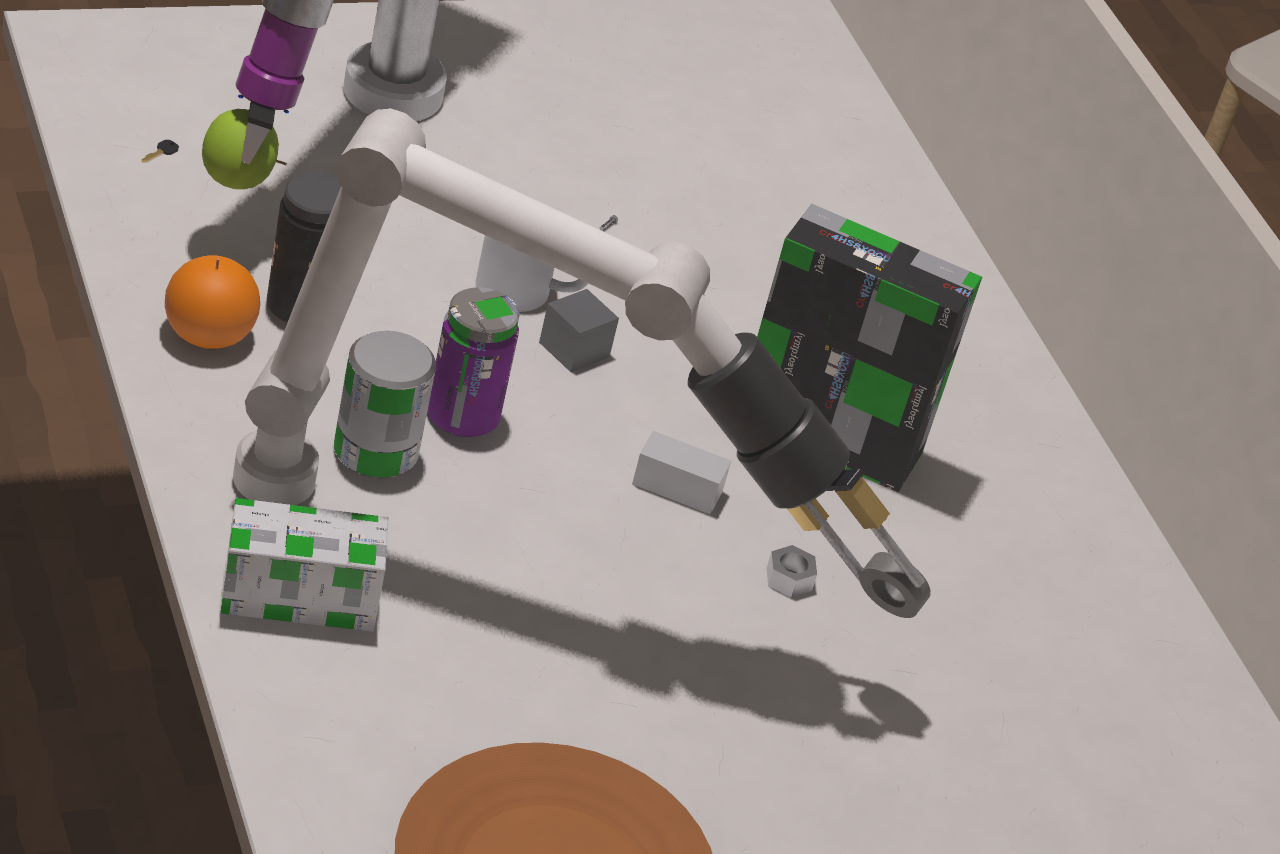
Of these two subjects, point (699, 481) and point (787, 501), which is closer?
point (787, 501)

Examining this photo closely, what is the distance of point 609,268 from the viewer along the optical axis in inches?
89.96

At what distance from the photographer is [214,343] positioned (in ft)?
8.60

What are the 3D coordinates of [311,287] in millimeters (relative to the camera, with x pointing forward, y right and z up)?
(2377, -260, 111)

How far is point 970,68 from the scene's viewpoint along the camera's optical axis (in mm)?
2992

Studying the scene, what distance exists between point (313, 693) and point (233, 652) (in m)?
0.07

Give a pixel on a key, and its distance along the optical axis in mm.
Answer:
(162, 149), 2850 mm

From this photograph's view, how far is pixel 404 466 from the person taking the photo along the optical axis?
256.7 centimetres

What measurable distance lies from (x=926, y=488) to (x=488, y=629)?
0.46 metres

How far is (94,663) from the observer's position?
334.9cm

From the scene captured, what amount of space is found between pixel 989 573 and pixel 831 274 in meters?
0.30

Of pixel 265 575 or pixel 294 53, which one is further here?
pixel 294 53

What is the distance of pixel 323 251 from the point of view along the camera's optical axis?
2354 mm

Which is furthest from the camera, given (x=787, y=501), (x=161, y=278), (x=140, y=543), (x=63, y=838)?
(x=140, y=543)

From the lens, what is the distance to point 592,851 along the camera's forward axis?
229.5 centimetres

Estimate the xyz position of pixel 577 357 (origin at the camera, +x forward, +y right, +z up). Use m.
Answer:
(2.716, -0.057, 0.063)

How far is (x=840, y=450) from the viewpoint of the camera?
7.718ft

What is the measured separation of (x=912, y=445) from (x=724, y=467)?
0.567 feet
